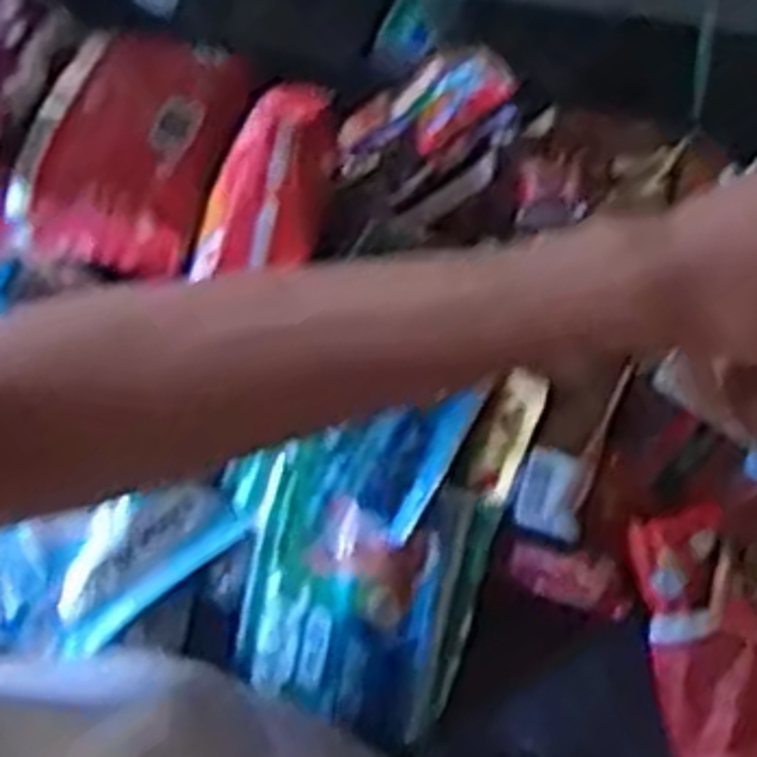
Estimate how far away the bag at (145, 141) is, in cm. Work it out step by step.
Opposite edges: (163, 34), (70, 266)
Real size ≈ 12.1 cm
Apparent size = √((163 − 70)² + (266 − 34)²) = 250 px
Focal length ≈ 1360 px
Depth = focal length × real size / apparent size = 1360 × 12.1 / 250 = 65.8 cm
